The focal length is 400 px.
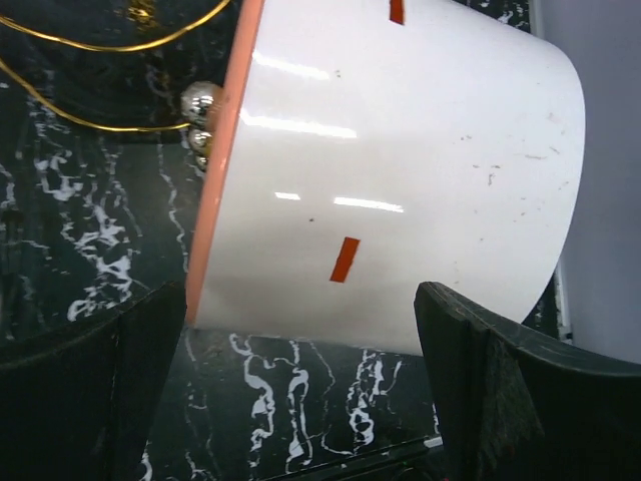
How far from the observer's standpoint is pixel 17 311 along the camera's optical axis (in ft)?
1.15

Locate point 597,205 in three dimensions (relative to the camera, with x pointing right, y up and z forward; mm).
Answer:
(335, 46, 473)

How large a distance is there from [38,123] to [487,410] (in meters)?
0.42

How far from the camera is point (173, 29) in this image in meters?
0.37

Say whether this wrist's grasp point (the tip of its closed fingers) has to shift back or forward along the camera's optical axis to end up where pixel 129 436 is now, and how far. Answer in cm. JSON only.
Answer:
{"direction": "back", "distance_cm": 4.6}

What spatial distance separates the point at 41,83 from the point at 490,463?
434mm

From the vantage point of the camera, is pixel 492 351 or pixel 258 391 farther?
pixel 258 391

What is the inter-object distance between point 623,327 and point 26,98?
2.223ft

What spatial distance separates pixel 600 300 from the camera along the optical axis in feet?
1.58

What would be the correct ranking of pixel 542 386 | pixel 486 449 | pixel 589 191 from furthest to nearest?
pixel 589 191 > pixel 486 449 > pixel 542 386

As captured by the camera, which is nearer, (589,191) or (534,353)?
(534,353)

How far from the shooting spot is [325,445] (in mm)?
423

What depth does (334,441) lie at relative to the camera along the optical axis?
0.42 meters

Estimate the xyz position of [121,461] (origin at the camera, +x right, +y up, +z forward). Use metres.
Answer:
(-0.050, -0.055, 0.098)

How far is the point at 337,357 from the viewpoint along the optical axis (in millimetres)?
423

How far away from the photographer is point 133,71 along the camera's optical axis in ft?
1.20

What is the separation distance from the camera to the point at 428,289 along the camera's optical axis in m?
0.14

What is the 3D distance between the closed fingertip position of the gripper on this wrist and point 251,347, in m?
0.27

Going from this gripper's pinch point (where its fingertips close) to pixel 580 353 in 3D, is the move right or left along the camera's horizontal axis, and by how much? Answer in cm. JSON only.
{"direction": "right", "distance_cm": 6.0}

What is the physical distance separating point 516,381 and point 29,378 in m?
0.09

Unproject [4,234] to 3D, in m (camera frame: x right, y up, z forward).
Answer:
(-0.281, 0.008, 0.345)

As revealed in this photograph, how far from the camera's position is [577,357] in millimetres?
74

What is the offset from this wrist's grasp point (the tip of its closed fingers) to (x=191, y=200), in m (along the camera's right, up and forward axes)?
(-0.118, 0.059, 0.233)

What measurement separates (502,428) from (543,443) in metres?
0.01

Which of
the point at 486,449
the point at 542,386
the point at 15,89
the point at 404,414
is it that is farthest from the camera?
the point at 404,414

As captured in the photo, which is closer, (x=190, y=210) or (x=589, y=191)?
(x=190, y=210)

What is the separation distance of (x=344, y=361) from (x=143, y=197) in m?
0.26
